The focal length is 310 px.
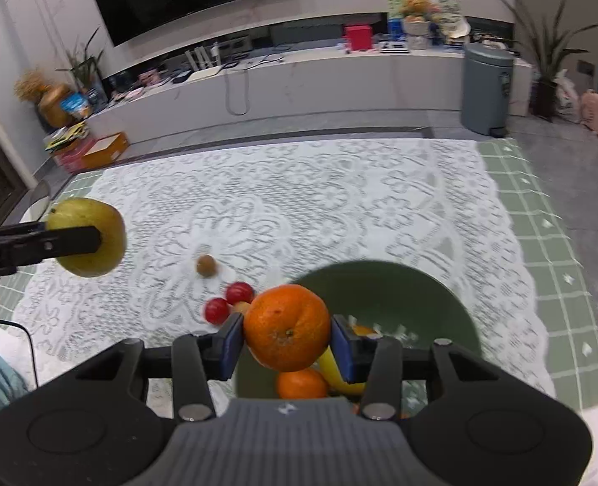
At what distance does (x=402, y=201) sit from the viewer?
1.445 ft

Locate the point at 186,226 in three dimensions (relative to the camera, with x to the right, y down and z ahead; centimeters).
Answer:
(-18.3, -2.7, 49.2)

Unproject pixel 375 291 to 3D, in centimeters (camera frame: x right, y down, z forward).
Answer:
(7.3, 4.6, 29.1)

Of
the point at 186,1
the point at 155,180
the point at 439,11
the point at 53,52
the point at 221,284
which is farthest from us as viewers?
the point at 53,52

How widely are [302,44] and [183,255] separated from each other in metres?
1.596

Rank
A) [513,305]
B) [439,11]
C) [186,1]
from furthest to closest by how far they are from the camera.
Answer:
[186,1]
[439,11]
[513,305]

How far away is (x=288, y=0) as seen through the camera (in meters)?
1.311

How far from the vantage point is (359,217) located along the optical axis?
0.434 m

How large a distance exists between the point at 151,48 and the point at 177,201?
1.711m

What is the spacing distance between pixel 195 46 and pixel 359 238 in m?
1.788

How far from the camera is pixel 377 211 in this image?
0.433 meters

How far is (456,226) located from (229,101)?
1521mm

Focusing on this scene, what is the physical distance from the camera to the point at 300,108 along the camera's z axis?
1.555m

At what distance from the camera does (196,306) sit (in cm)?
38.1

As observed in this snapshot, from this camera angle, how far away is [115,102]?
5.624 ft

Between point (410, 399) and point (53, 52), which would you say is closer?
point (410, 399)

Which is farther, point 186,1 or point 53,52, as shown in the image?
point 53,52

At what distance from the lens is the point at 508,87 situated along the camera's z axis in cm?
102.1

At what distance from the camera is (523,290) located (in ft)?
0.996

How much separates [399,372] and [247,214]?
42.7 cm

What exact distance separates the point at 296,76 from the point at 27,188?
250.2 cm

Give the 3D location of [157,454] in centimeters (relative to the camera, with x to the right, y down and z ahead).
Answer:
(-2.3, 3.5, 4.0)

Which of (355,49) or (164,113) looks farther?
(164,113)
